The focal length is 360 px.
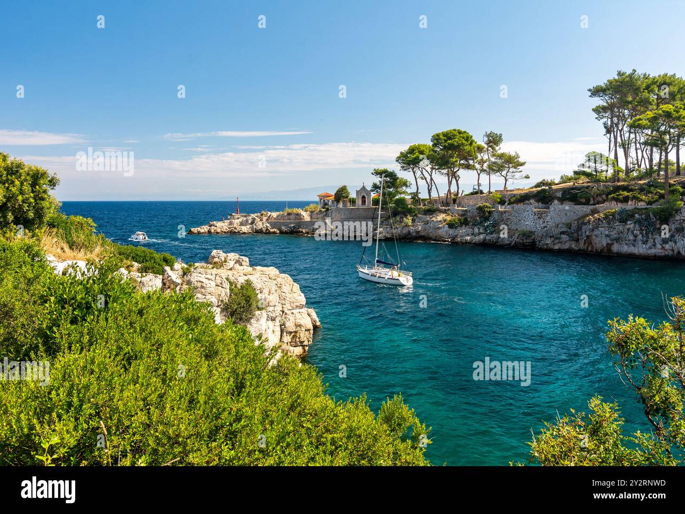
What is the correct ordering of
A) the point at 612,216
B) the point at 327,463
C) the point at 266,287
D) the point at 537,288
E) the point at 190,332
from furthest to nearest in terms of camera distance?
the point at 612,216, the point at 537,288, the point at 266,287, the point at 190,332, the point at 327,463

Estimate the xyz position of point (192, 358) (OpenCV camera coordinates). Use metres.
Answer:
(-4.18, 2.83, 10.03)

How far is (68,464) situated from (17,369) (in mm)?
4344

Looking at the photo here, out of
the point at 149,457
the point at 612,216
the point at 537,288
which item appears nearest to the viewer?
the point at 149,457

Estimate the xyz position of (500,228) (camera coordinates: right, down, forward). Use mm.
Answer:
(30675, -5440, 69302)

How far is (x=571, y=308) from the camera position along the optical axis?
32.9 metres

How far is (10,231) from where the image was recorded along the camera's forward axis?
1947cm

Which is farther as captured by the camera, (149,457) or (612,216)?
(612,216)

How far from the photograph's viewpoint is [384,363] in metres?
23.3

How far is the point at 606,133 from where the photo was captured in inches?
3130

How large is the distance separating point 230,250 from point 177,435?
2564 inches

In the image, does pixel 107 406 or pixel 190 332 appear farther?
pixel 190 332

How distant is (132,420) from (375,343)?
20804 mm

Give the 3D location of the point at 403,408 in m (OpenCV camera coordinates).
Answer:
(2.26, 5.59, 13.19)

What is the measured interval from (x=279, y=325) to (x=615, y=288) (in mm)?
36046

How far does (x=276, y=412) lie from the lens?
9136 millimetres

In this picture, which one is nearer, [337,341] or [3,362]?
[3,362]

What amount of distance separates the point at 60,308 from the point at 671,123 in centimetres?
7779

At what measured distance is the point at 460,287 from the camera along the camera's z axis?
4090 centimetres

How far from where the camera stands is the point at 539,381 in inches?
815

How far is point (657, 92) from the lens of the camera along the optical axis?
67.8 m

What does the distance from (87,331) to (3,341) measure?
2.96 meters

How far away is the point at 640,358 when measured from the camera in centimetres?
918
